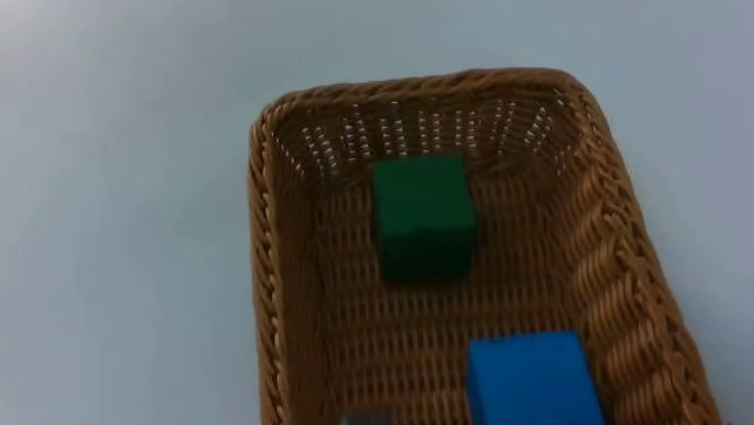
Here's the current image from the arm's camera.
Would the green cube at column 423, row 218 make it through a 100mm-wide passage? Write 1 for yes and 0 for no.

1

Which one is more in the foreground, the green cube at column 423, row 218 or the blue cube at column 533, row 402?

blue cube

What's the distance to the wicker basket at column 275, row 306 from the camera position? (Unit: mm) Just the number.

405

